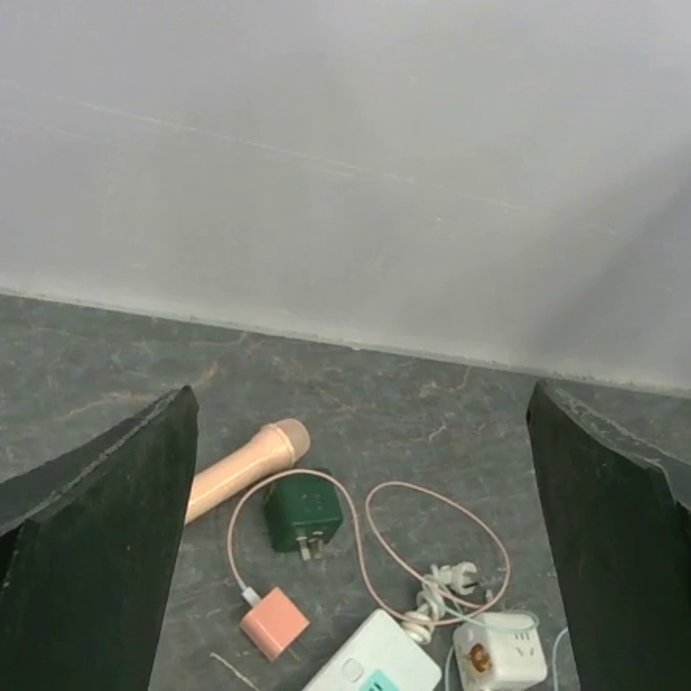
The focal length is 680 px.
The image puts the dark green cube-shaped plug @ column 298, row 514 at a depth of 24 inches.
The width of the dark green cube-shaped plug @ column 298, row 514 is 3 inches.
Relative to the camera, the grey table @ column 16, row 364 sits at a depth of 26 inches.
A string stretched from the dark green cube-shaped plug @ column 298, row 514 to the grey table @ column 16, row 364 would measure 13 inches.
